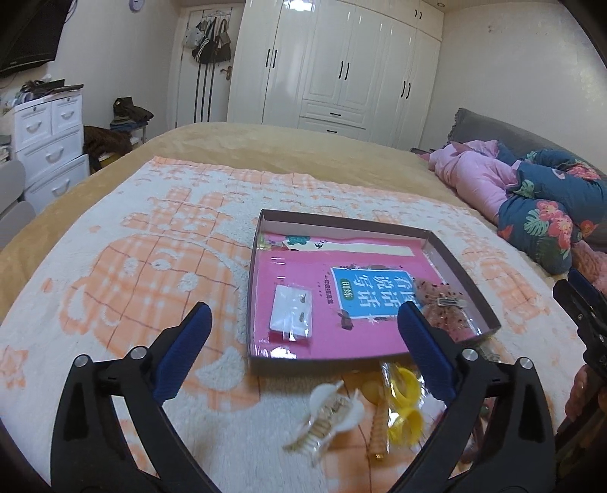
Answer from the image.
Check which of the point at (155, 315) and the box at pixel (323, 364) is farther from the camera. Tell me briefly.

The point at (155, 315) lies farther out.

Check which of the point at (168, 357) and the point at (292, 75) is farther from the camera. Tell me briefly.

The point at (292, 75) lies farther out.

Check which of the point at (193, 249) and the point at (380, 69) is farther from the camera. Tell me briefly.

The point at (380, 69) lies farther out.

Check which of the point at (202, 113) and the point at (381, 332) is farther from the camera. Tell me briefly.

The point at (202, 113) lies farther out.

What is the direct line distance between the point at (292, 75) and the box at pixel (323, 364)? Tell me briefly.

Roughly 2640 millimeters.

